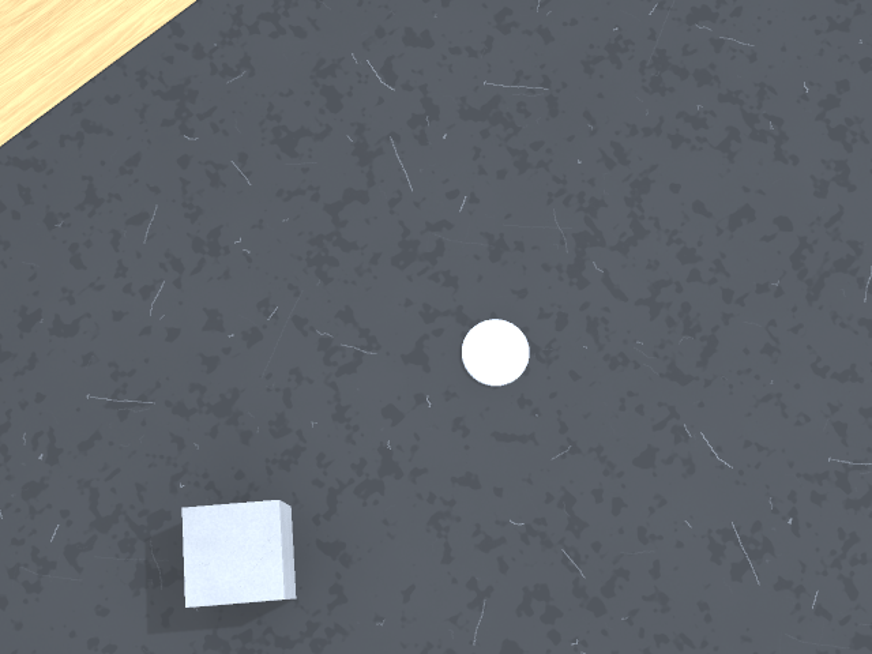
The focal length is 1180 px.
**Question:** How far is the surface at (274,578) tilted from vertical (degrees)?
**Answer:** 90

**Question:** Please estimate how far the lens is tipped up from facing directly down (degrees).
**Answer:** 13

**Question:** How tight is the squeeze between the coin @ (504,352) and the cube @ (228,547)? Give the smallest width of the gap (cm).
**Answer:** 8.0

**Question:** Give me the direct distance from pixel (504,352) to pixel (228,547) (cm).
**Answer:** 12.1

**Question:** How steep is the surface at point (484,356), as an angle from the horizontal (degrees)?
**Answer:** 0

